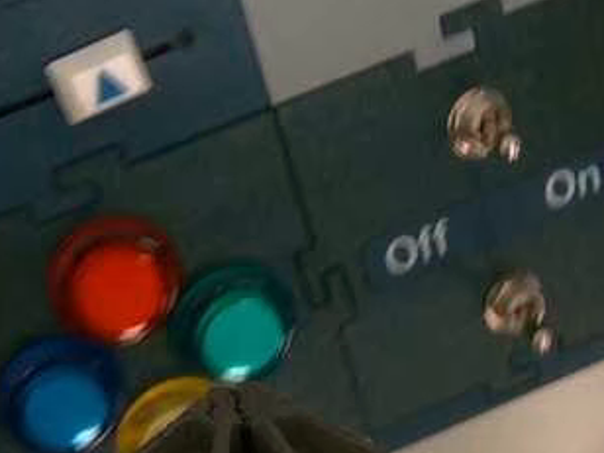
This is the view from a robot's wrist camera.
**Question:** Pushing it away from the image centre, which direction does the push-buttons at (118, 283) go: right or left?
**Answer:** Left.

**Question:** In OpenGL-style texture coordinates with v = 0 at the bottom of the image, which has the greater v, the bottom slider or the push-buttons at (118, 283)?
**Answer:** The bottom slider.

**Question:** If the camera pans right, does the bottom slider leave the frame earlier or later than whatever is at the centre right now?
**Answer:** Earlier.

